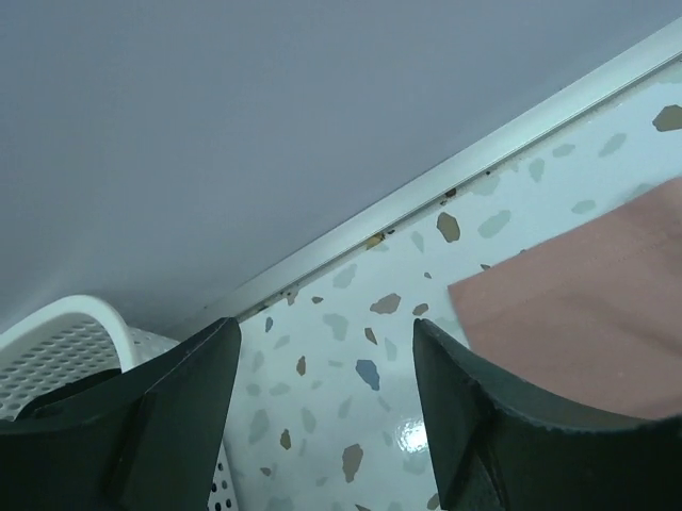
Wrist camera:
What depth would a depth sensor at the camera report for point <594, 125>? 229 millimeters
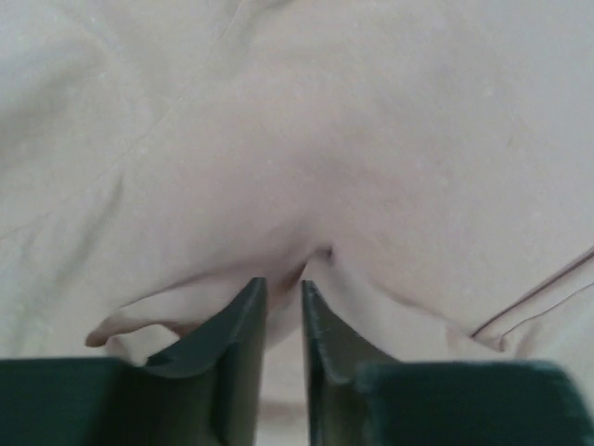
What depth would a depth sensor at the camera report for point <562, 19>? 167 millimeters
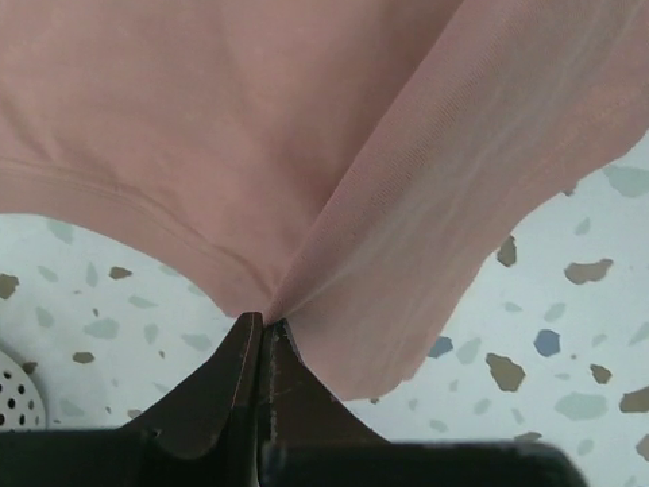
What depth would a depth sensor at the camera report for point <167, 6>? 204 millimeters
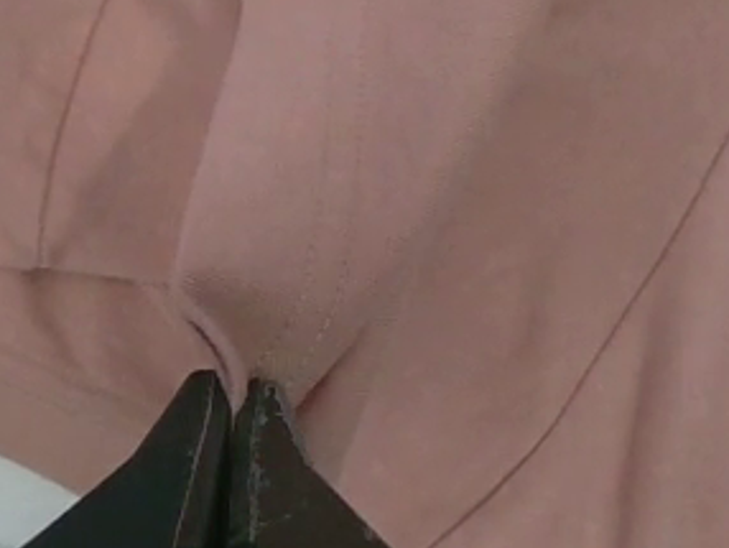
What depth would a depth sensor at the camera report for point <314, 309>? 174 millimeters
